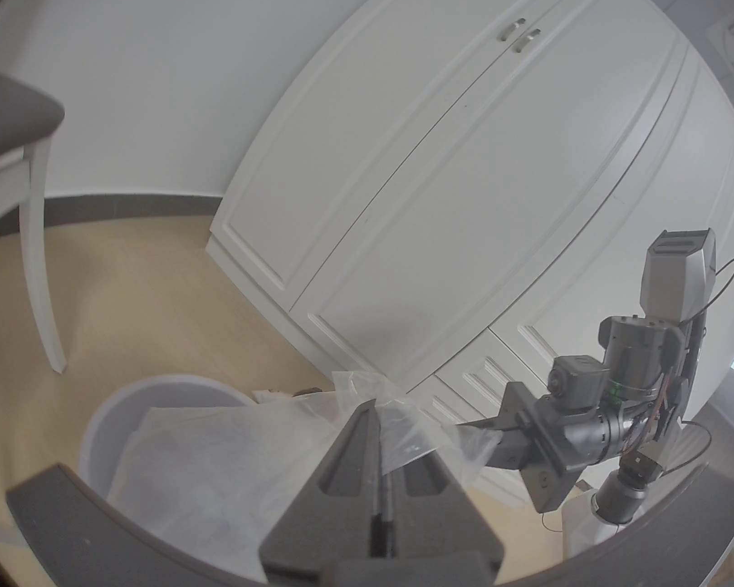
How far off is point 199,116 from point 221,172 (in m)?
0.264

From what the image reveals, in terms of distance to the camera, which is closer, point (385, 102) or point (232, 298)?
point (385, 102)

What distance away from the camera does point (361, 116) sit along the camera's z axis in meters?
0.467

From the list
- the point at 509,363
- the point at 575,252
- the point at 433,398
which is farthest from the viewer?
the point at 433,398

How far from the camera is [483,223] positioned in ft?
1.499

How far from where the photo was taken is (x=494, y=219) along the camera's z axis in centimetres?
44.8

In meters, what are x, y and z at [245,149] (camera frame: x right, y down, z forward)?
(-0.482, -0.555, 0.768)

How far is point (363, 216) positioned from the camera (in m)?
0.529

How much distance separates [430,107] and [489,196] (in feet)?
0.788

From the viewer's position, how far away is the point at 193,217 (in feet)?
2.597

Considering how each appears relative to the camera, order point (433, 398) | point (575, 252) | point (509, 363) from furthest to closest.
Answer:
point (433, 398) > point (509, 363) > point (575, 252)

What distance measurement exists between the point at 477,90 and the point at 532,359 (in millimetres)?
647

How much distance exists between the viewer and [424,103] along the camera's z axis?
42.0cm

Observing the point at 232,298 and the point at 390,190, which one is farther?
the point at 232,298

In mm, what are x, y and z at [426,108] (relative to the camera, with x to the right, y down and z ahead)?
(128, -410, 422)

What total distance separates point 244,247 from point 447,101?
2.165ft

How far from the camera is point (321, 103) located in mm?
482

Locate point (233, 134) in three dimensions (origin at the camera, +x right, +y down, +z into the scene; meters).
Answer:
(-0.484, -0.562, 0.669)

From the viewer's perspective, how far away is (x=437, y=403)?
602 mm

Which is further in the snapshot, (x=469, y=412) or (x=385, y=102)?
(x=469, y=412)

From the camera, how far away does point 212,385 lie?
0.243m

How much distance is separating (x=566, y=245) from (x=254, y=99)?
40.42 inches

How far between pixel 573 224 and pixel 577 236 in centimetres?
2.7
